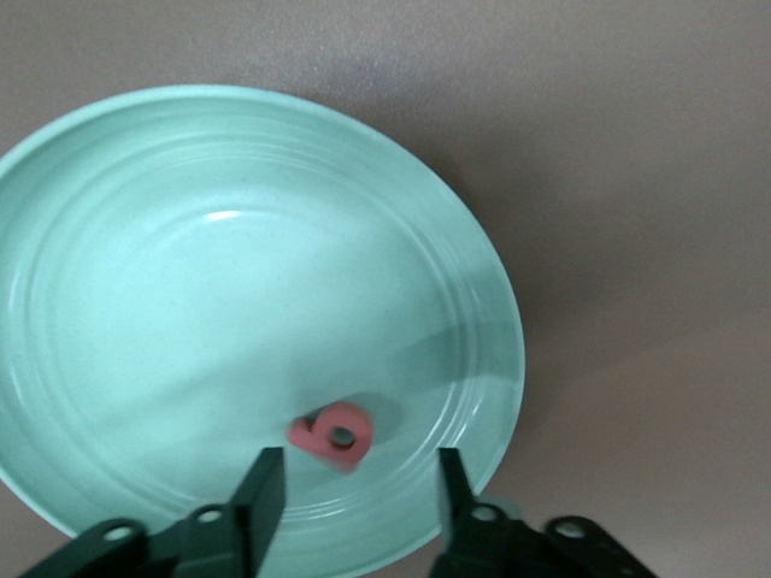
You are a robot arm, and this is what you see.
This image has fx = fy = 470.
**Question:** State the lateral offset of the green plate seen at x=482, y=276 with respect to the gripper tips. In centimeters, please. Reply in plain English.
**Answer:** The horizontal offset in the image from the tool tip to the green plate seen at x=482, y=276 is 4.1 cm to the right.

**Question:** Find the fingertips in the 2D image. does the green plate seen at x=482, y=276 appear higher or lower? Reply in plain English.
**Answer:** The green plate seen at x=482, y=276 is higher in the 2D image.

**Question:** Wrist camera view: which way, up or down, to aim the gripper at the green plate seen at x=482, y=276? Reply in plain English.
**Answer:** In the gripper's camera frame, the direction toward the green plate seen at x=482, y=276 is up.

